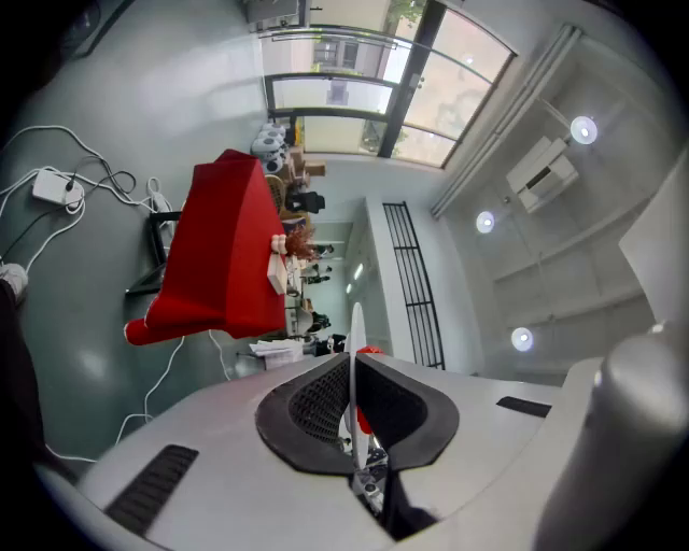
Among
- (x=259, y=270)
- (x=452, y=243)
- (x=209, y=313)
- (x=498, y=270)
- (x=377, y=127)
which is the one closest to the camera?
(x=209, y=313)

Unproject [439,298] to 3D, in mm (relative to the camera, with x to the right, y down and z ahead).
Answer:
(2314, 647, 3829)

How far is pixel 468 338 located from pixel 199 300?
503.7cm

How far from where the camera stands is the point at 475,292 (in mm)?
3824

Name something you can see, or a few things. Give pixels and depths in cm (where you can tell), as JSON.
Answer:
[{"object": "red table", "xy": [221, 258], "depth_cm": 41.0}, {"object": "plate", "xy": [354, 334]}]

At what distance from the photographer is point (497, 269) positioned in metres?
3.40

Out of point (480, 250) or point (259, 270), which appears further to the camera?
point (480, 250)

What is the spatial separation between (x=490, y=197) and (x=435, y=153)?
1.91 meters

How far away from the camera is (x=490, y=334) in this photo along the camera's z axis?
334.1cm

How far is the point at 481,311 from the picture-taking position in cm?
361.1

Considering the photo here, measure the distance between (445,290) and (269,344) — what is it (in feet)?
13.56

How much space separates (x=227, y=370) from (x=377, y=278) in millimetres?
3618

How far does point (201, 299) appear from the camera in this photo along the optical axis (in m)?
0.36

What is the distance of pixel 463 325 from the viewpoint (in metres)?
3.64

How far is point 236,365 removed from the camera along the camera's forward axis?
1.38 meters

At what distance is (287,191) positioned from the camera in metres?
3.13

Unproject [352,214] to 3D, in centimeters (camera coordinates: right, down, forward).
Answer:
(11.2, -188.9, 505.5)

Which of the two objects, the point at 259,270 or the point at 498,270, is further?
the point at 498,270
